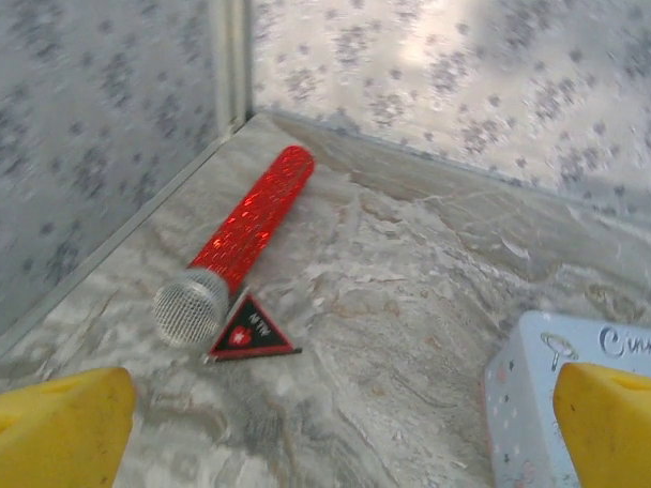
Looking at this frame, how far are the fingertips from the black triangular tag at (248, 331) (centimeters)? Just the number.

22.7

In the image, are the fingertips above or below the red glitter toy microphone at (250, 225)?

below

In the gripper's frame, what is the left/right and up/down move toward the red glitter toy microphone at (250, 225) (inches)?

left by 2.9 and down by 2.8

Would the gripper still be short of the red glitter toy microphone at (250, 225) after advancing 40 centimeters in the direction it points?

no

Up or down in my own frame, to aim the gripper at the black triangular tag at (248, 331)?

down

